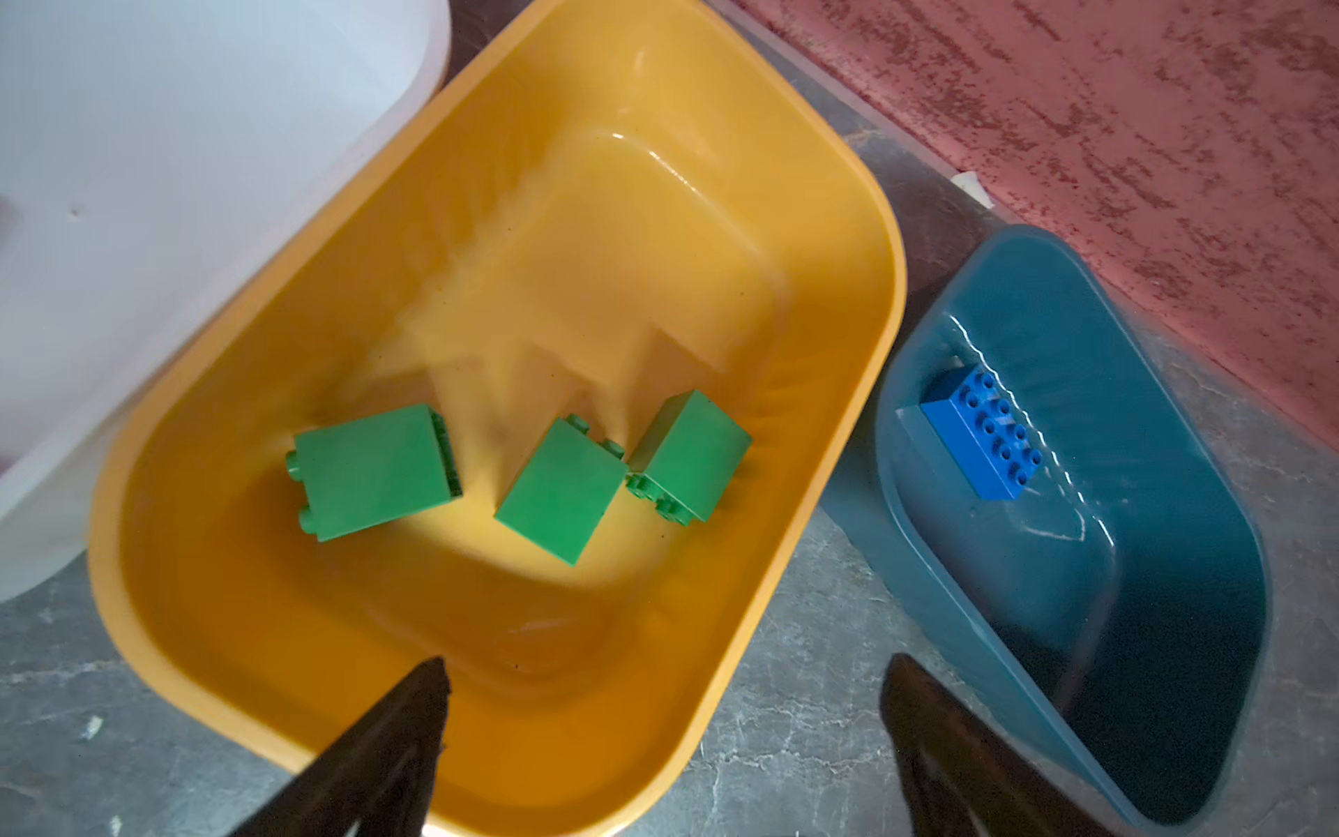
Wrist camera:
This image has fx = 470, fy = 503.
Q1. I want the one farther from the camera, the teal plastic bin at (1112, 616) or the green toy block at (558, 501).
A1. the teal plastic bin

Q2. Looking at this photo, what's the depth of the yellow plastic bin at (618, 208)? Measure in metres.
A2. approximately 0.217 m

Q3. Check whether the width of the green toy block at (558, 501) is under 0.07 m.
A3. yes

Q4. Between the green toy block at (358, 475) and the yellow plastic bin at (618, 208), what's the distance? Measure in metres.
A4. approximately 0.147 m

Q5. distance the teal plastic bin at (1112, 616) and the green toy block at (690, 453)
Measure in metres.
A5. approximately 0.293 m

